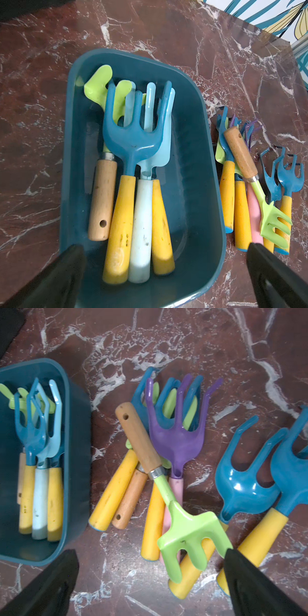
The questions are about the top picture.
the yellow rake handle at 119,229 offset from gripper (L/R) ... 4.8 cm to the left
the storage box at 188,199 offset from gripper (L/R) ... 3.4 cm to the right
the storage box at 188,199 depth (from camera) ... 25.2 cm
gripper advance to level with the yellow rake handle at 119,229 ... 6.4 cm
